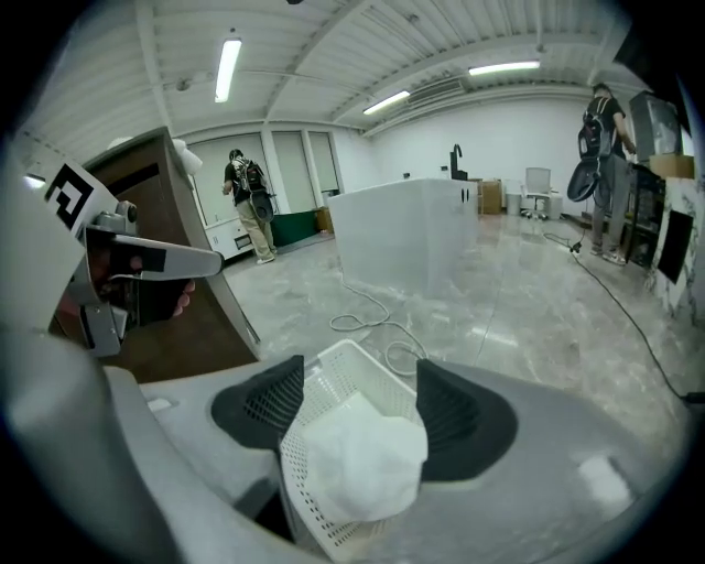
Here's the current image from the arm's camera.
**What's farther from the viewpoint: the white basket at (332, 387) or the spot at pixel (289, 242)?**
the spot at pixel (289, 242)

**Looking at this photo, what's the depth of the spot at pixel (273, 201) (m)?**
3.335 meters

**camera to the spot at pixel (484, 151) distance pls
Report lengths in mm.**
2660 millimeters

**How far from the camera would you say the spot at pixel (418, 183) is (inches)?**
24.2 inches

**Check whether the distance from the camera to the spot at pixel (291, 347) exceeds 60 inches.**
no

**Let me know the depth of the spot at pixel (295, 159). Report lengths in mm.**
3434 millimeters

